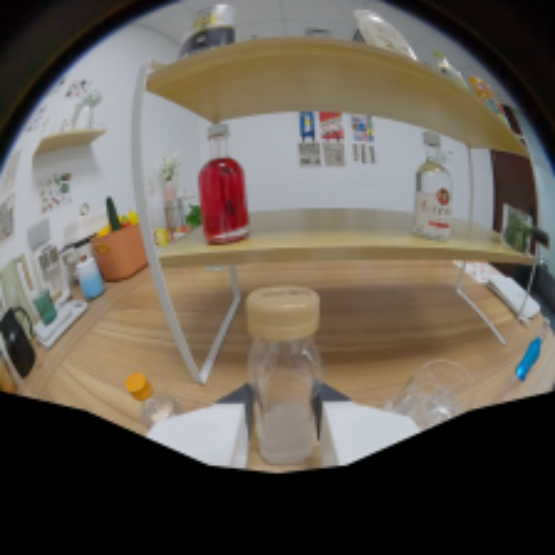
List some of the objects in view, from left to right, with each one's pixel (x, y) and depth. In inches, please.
orange basket: [120, 253], 19.7 in
small bottle with orange cap: [154, 407], 4.5 in
red liquid bottle: [221, 182], 5.7 in
clear glass liquor bottle: [434, 187], 5.1 in

